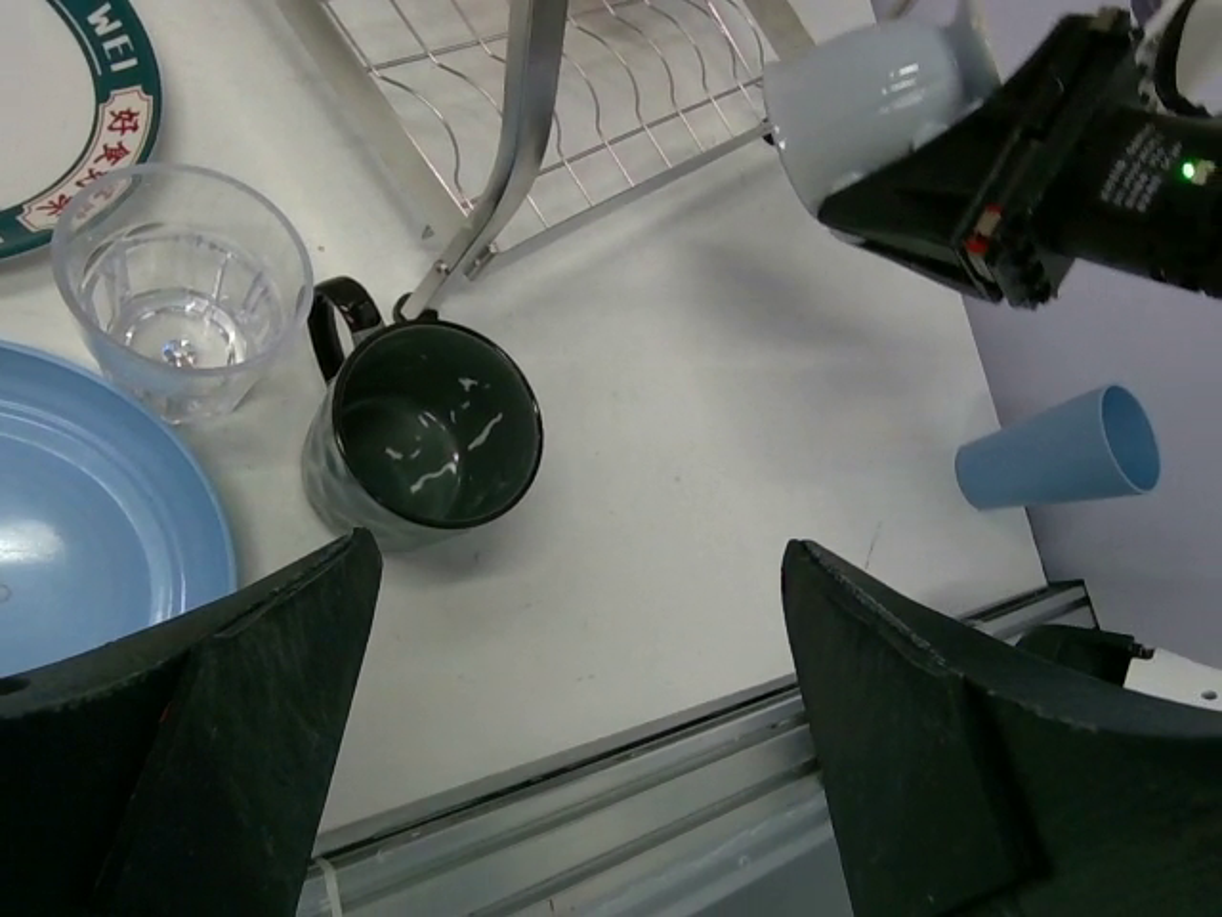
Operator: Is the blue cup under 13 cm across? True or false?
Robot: true
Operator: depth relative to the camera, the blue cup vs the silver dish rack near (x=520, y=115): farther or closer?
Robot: farther
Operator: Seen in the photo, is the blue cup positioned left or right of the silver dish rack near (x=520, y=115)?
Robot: right
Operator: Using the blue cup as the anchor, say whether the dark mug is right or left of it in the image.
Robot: left
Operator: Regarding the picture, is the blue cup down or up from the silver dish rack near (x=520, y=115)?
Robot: down
